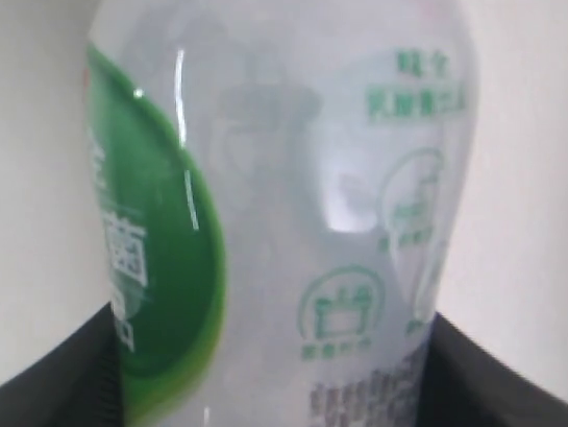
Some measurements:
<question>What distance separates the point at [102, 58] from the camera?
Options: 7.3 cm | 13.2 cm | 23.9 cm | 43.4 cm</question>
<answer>13.2 cm</answer>
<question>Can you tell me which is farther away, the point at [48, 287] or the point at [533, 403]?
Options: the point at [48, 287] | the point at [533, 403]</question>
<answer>the point at [48, 287]</answer>
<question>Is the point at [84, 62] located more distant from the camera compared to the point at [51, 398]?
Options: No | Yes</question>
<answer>Yes</answer>
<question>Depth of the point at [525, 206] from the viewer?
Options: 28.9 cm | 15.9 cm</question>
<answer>15.9 cm</answer>
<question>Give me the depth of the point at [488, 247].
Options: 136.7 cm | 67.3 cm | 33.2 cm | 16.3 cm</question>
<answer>16.3 cm</answer>
